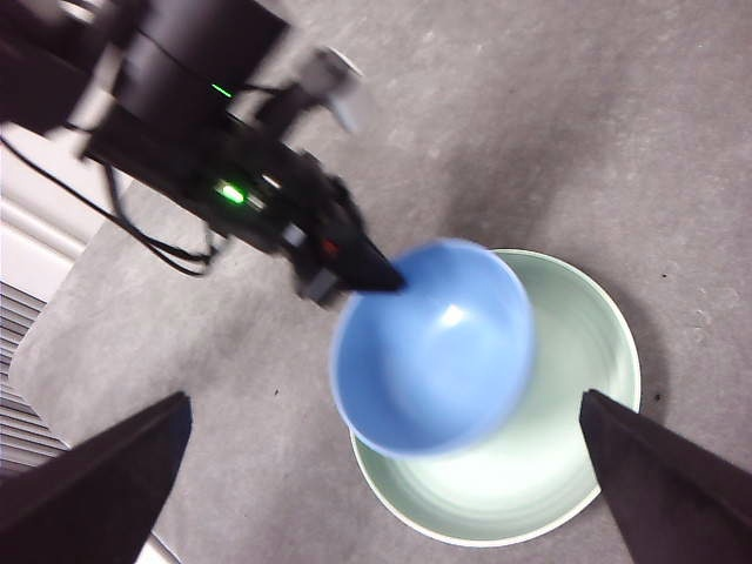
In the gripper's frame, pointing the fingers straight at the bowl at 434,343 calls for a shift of 34 mm to the right and 104 mm down.
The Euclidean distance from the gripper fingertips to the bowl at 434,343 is 251 mm.
